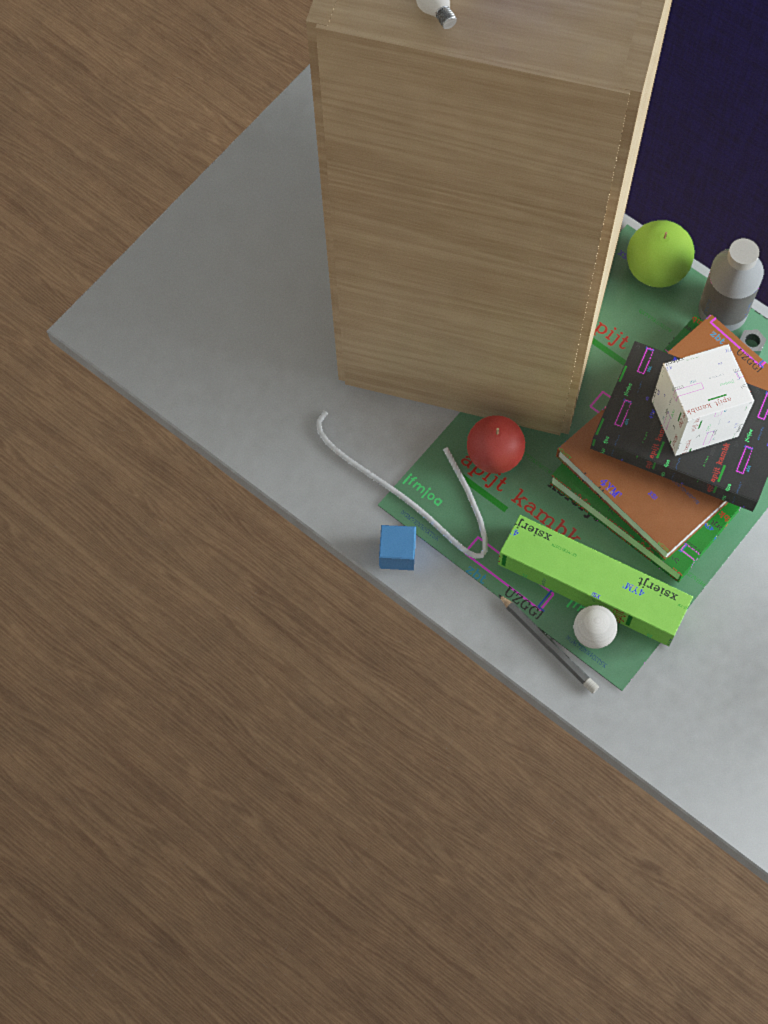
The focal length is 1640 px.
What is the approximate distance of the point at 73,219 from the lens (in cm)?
294.4

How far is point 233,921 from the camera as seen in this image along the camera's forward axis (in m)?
2.480

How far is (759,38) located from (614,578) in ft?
2.172

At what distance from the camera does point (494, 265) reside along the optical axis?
4.757ft

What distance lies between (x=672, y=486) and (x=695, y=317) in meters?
0.209

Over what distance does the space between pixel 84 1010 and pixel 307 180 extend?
130.6cm

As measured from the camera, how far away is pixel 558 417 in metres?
1.693

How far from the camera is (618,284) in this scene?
1.798m

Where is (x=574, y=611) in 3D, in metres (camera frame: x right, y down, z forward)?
(0.193, 0.101, 1.658)

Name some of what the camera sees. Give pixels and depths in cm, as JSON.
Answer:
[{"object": "book", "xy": [653, 452], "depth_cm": 164.8}, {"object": "bulb", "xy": [438, 11], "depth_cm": 119.3}]

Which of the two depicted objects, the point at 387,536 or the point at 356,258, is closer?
the point at 356,258

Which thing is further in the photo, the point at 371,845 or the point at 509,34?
the point at 371,845

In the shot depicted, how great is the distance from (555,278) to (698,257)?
2.921 feet

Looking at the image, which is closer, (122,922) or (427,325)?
(427,325)

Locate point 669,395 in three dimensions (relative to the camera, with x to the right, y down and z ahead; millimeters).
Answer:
(279, -114, 1603)

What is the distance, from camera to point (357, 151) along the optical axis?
4.406 ft

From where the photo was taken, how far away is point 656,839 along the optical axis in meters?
2.516

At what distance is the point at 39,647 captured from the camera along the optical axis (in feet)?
8.680
